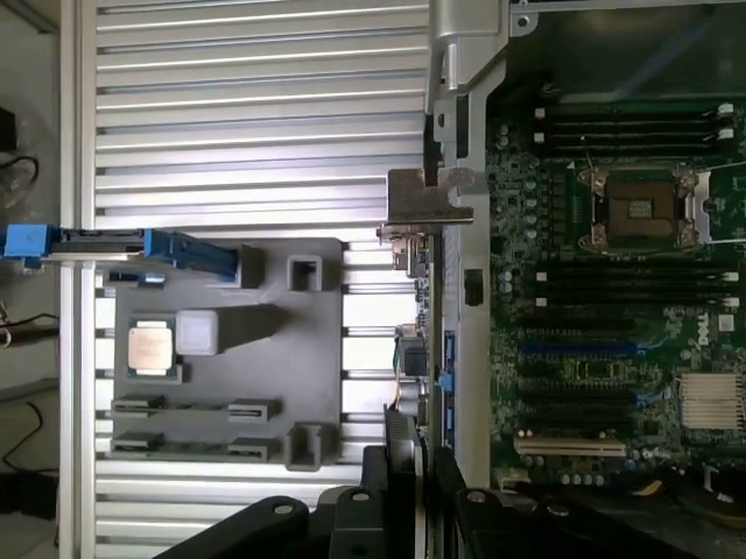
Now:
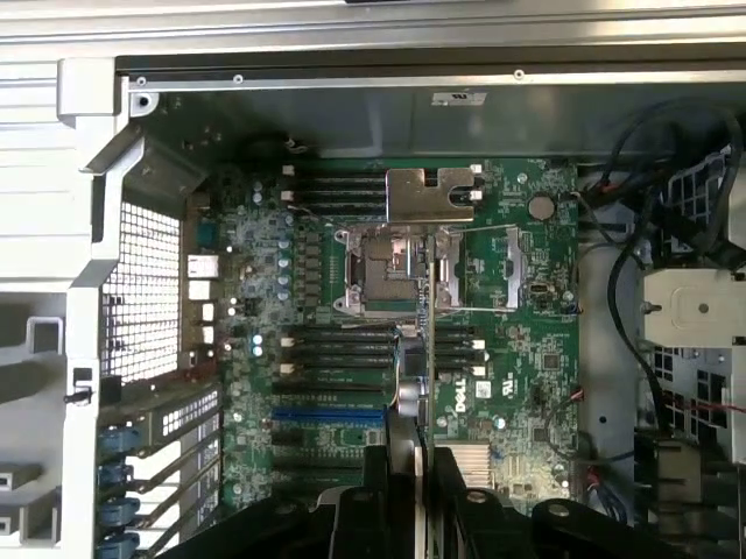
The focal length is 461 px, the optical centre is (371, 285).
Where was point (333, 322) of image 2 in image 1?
[578, 259]
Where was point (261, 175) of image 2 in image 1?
[502, 120]
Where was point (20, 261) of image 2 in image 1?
[251, 209]
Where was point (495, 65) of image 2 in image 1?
out of view
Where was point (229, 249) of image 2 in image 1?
hidden
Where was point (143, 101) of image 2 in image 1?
[522, 22]
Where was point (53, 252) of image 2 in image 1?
[283, 200]
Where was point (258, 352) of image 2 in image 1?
[508, 288]
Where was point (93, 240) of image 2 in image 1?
[458, 156]
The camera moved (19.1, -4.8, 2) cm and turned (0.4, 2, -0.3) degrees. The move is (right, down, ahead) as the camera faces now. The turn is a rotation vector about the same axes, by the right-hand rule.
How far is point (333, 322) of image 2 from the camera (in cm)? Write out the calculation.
In image 1: (578, 259)
Lens distortion: small
With the camera's turn undone = (578, 259) rotated by (-0.4, -2, 0.3) degrees = (559, 264)
Parallax in x = 559 - 333 = 226 px
Pixels from centre = 559 - 371 = 188 px
Depth = (focal length * move right - pixels from centre * move ahead) / parallax = (461 * 19.1 - 188 * 2) / 226 = (8805.1 - 376) / 226 = 8429.1 / 226 = 37.3 cm
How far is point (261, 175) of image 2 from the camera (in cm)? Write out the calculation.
In image 1: (502, 120)
Lens distortion: small
With the camera's turn undone = (502, 120) rotated by (-0.4, -2, 0.3) degrees = (485, 126)
Parallax in x = 485 - 261 = 224 px
Pixels from centre = 485 - 371 = 114 px
Depth = (focal length * move right - pixels from centre * move ahead) / parallax = (461 * 19.1 - 114 * 2) / 224 = (8805.1 - 228) / 224 = 8577.1 / 224 = 38.3 cm
